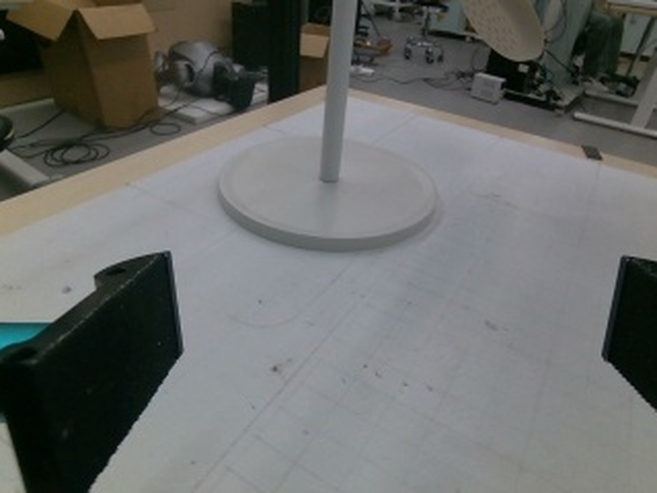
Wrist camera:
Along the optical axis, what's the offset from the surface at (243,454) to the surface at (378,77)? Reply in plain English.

By about 11 feet.

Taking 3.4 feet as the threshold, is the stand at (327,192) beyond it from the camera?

Nope

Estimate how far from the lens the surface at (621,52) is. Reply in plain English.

12 feet from the camera.

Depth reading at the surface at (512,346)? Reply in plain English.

Its depth is about 1 foot.

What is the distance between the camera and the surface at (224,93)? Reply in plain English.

Maybe 9 feet.

